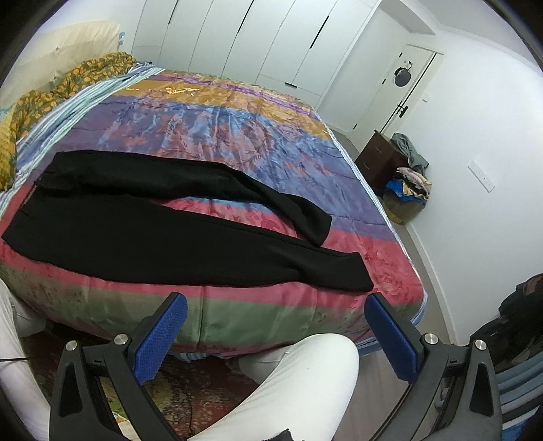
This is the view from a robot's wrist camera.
### How far off is the dark cabinet at (x=380, y=159) from whoever took this picture?
[a] 277.5 cm
[b] 117.1 cm
[c] 180.2 cm
c

### Which has more distance from the camera: the spot at (x=268, y=64) or the spot at (x=187, y=342)?
[a] the spot at (x=268, y=64)
[b] the spot at (x=187, y=342)
a

### How much distance separates the camera from the spot at (x=125, y=267)?
[a] 17.0 cm
[b] 29.6 cm
b

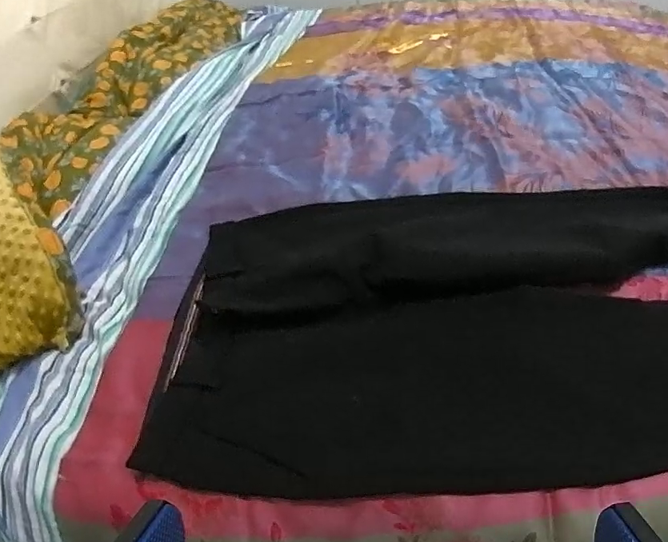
### How far off is the spot at (x=104, y=217) from whoever took this picture?
[a] 70.9 cm
[b] 45.2 cm
a

### Which has more distance from the camera: the spot at (x=349, y=364) or the colourful bedspread at (x=473, y=98)?
[a] the spot at (x=349, y=364)
[b] the colourful bedspread at (x=473, y=98)
b

### How much distance separates the camera from the spot at (x=581, y=445)?
[a] 127.4 cm
[b] 31.8 cm
[c] 254.9 cm
[d] 63.7 cm
b

